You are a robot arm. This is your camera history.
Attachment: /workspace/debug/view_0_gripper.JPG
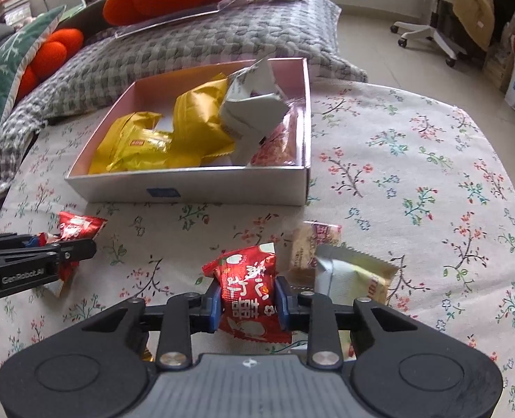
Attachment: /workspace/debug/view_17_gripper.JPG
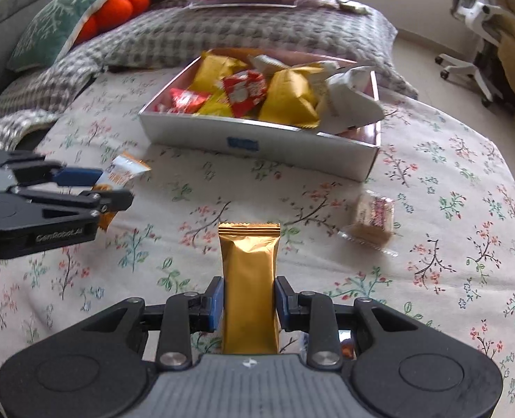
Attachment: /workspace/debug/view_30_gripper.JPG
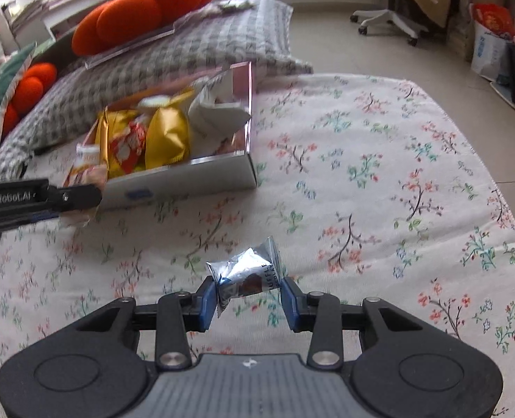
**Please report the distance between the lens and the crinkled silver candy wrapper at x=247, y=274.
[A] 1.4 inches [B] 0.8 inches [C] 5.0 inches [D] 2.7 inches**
[C] 5.0 inches

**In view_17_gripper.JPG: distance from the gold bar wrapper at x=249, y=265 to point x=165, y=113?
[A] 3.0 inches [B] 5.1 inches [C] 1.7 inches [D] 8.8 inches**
[D] 8.8 inches

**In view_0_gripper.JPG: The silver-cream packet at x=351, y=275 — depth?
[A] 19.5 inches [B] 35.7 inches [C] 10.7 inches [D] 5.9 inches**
[D] 5.9 inches

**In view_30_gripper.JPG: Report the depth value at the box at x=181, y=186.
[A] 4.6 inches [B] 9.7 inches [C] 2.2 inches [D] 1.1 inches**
[B] 9.7 inches

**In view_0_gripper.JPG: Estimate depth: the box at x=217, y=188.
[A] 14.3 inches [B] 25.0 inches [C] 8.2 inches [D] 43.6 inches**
[C] 8.2 inches

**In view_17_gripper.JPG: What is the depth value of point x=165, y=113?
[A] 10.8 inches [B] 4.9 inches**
[A] 10.8 inches

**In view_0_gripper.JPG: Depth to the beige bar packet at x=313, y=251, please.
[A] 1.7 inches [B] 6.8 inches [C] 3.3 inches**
[B] 6.8 inches

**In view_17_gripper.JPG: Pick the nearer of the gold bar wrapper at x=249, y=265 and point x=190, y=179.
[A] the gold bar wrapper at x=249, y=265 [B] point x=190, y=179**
[A] the gold bar wrapper at x=249, y=265

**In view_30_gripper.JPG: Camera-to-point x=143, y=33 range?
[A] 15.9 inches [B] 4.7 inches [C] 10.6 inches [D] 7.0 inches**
[A] 15.9 inches

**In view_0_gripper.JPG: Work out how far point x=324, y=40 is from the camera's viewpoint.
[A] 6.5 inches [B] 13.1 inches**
[B] 13.1 inches

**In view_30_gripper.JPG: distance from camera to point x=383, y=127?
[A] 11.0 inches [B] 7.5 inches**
[A] 11.0 inches

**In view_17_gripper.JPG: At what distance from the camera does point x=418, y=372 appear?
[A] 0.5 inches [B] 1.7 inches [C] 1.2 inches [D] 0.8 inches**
[B] 1.7 inches

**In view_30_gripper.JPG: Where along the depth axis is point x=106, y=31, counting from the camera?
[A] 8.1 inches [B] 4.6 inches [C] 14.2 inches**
[C] 14.2 inches

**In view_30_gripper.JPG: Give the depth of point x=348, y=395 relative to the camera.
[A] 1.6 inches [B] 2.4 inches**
[A] 1.6 inches

